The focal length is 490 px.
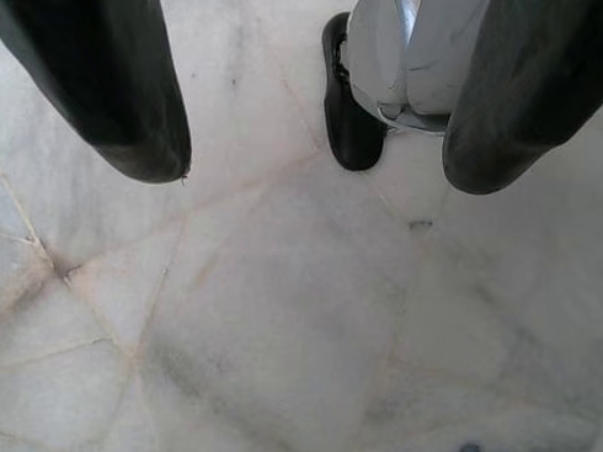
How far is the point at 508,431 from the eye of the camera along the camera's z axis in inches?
25.88

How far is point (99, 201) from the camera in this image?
2.020ft

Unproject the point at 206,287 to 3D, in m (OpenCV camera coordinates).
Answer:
(-0.122, 0.079, 0.629)

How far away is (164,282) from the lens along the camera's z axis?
625 mm

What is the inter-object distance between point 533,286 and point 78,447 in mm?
634

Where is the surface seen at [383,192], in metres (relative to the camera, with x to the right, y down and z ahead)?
(0.106, -0.043, 0.635)

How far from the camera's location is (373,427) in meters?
0.647

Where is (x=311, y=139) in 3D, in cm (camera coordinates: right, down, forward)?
(1.3, -11.0, 62.5)

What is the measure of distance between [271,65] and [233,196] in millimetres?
171

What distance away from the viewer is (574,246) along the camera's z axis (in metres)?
0.658

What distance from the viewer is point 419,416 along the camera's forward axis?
0.650 metres

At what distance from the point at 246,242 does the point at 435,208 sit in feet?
0.819

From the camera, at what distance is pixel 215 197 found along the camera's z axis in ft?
2.044

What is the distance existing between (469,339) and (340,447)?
22.4 centimetres

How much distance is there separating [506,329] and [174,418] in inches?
17.90

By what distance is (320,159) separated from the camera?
2.058 feet

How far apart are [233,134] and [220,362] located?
293 mm

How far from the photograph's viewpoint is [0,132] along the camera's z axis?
60.3 centimetres
